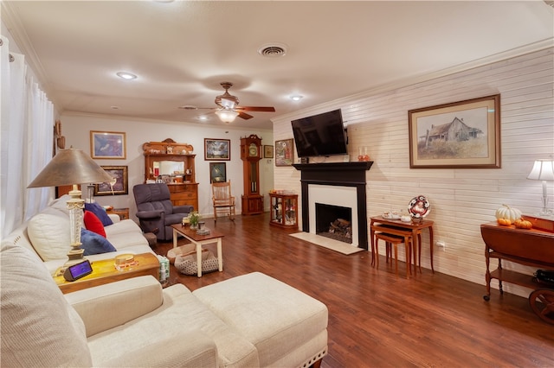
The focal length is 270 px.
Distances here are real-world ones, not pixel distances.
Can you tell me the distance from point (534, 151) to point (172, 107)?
207 inches

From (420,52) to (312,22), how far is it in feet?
4.30

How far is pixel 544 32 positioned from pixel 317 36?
2004 millimetres

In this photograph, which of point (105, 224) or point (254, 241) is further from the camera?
point (254, 241)

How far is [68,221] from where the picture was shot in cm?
238

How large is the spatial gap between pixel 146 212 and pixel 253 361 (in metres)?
4.28

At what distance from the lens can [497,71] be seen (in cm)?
287

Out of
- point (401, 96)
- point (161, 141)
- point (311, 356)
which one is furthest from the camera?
point (161, 141)

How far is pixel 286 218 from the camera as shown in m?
5.94

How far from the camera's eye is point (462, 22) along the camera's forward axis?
86.4 inches

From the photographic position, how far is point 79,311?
133 cm

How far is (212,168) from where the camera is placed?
744 cm

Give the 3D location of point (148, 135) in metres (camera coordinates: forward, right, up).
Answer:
(6.46, -3.10, 1.18)

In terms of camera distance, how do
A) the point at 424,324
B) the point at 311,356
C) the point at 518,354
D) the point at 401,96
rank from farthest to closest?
the point at 401,96, the point at 424,324, the point at 518,354, the point at 311,356

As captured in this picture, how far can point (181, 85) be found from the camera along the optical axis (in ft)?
12.1

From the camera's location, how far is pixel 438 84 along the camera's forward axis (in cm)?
337

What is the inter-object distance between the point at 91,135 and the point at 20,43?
3.86 metres

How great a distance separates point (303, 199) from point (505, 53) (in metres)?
3.74

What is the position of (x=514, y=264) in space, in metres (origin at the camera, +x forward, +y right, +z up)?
(2.79, 2.47, -0.84)

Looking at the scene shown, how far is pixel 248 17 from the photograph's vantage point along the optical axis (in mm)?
2084

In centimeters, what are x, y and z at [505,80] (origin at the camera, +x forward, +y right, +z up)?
(282, 240, 109)

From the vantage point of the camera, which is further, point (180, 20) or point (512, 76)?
point (512, 76)
